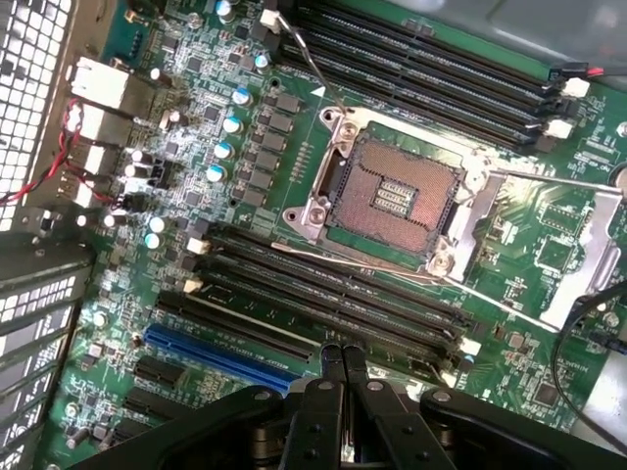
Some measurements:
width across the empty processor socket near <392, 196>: 6 cm
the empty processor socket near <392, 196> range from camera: 20 cm
